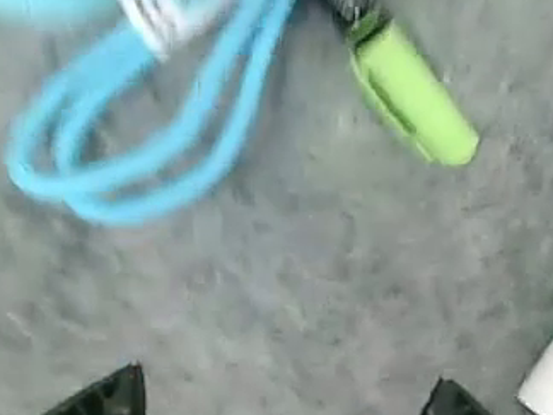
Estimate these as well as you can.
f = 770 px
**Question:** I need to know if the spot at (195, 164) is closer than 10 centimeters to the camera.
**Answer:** No.

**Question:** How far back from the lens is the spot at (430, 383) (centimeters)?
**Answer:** 23.2 centimeters.

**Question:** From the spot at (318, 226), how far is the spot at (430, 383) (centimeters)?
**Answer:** 6.1 centimeters.

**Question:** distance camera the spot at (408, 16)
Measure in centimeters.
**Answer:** 21.2 centimeters.

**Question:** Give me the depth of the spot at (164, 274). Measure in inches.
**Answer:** 8.4 inches.

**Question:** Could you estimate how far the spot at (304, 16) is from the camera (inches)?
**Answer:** 8.2 inches.

